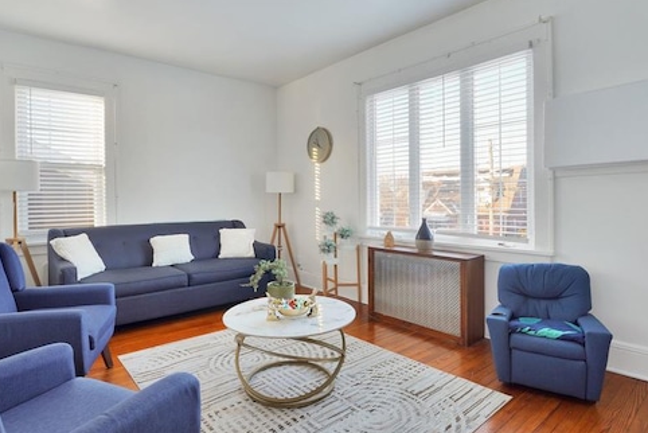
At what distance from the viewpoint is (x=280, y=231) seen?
5.52 metres

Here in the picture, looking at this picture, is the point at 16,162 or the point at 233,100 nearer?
the point at 16,162

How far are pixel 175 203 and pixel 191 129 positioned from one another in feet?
3.20

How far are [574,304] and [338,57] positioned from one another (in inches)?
135

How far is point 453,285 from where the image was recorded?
3.33m

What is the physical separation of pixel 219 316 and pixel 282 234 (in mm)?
1818

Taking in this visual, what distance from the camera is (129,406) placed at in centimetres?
118

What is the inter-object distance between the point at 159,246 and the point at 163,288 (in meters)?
0.65

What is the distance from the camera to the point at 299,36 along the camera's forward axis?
12.6ft

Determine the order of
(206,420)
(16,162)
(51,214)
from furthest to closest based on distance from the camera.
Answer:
1. (51,214)
2. (16,162)
3. (206,420)

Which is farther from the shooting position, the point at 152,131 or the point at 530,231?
the point at 152,131

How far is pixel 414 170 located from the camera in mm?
3934

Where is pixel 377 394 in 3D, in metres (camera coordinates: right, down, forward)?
(0.32, 1.08, 2.43)

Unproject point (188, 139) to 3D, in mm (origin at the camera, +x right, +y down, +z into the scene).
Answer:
(-1747, -1003, 4803)

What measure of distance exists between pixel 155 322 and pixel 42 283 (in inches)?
49.6

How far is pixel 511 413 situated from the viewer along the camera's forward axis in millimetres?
2255

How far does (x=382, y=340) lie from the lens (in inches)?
132

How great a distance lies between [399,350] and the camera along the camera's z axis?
3.16 meters

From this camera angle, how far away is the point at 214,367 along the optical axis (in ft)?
9.08

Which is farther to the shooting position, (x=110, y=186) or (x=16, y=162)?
(x=110, y=186)

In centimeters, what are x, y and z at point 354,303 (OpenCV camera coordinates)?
(34, 99, 451)

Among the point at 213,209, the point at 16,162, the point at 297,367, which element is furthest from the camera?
the point at 213,209

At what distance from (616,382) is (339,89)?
3727 mm
